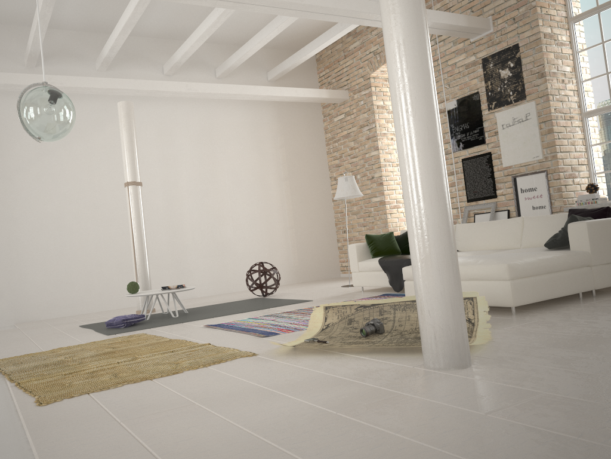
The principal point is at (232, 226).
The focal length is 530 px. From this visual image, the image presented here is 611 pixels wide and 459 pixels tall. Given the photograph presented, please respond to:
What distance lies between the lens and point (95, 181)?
29.5 feet

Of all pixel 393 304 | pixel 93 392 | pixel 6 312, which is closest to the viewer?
pixel 93 392

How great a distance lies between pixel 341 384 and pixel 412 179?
3.73 feet

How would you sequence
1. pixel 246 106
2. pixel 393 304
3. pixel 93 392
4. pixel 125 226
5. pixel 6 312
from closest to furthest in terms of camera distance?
pixel 93 392 → pixel 393 304 → pixel 6 312 → pixel 125 226 → pixel 246 106

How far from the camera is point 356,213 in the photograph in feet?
34.5

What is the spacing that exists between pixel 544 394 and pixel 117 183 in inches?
308

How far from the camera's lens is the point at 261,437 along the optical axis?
2.07 meters

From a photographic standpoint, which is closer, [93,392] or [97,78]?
[93,392]

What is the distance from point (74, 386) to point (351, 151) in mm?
8311

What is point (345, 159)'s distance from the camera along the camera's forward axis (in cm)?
1070

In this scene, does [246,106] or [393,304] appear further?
[246,106]

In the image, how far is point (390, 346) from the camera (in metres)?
3.25

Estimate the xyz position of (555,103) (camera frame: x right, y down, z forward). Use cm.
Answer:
(424, -162, 698)

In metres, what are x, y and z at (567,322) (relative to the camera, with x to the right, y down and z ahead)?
(2.33, 0.66, 3.69)

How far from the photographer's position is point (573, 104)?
716 cm

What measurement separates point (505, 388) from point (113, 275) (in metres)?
7.38

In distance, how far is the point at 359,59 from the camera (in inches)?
398

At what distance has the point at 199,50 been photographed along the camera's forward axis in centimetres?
1011

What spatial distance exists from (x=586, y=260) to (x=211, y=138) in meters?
6.76

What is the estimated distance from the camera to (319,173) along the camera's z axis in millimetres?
11086

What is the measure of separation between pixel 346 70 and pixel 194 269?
4899 millimetres

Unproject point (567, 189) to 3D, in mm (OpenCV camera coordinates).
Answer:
(4359, -481, 6923)

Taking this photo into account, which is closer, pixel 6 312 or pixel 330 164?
pixel 6 312
